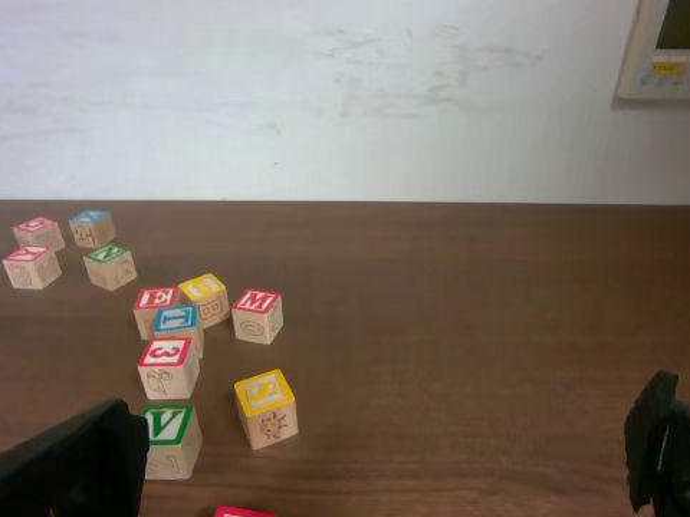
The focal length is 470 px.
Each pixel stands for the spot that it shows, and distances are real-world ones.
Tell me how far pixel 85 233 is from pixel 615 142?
64.3 cm

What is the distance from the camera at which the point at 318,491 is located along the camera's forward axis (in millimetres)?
265

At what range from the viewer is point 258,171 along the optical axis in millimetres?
610

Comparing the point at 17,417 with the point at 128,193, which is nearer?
the point at 17,417

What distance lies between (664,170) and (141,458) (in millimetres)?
708

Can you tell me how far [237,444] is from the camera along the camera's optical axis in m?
0.294

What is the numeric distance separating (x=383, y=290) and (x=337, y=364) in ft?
0.357

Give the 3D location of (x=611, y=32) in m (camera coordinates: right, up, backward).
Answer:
(0.306, 0.260, -0.518)

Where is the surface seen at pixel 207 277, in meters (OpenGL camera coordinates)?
(-0.117, -0.017, -0.404)

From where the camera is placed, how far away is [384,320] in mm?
402

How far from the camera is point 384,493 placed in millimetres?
263

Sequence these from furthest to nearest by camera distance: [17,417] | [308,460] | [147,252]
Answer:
[147,252]
[17,417]
[308,460]

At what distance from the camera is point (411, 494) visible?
26.2 centimetres

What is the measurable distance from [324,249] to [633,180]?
0.432 meters

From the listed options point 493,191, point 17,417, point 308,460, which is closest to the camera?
point 308,460

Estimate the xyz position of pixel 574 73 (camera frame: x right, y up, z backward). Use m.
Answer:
(0.274, 0.220, -0.542)

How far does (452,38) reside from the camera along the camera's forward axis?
1.724ft

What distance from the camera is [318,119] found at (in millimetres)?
575

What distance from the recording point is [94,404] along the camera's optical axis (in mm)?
325

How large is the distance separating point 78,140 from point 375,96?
375 millimetres

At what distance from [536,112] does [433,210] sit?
0.174m

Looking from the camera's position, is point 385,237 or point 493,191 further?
point 493,191
